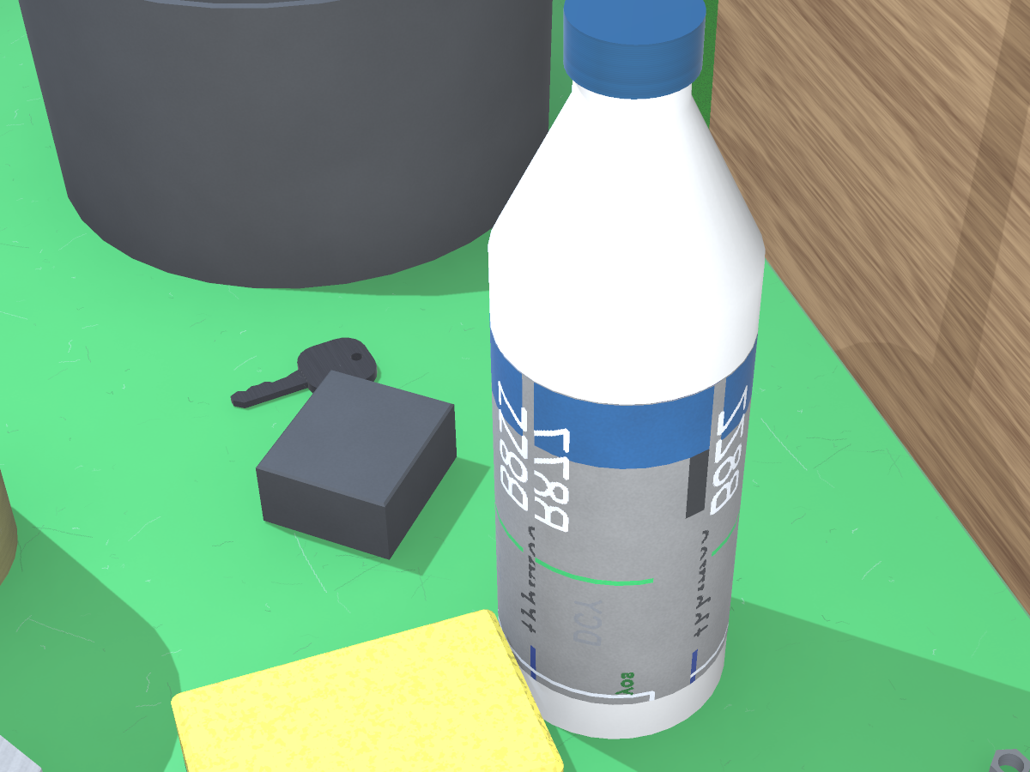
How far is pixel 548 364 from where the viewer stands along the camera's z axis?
40.3 centimetres

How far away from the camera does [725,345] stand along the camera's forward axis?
40.3cm

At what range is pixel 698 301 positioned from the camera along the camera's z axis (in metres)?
0.39

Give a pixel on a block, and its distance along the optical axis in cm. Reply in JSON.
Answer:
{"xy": [358, 463], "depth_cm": 53.3}

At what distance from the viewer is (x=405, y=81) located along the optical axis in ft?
1.94

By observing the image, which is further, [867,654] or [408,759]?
[867,654]

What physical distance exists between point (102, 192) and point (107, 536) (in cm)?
15.2

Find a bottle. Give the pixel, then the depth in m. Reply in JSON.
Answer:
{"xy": [622, 382], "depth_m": 0.399}

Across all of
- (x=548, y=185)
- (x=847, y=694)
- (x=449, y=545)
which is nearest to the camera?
(x=548, y=185)

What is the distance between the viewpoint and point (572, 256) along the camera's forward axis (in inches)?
15.29

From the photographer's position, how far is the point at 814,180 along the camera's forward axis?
1.10 meters

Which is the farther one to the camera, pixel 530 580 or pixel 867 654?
pixel 867 654

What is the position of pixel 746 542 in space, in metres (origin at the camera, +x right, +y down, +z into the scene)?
(0.071, 0.048, 0.540)

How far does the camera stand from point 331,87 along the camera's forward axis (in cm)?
58.2

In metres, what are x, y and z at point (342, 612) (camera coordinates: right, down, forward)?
(-0.051, 0.067, 0.521)

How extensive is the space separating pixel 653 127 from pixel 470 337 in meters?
0.24

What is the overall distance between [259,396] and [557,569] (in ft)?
0.58

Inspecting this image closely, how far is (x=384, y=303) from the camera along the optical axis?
0.63 metres
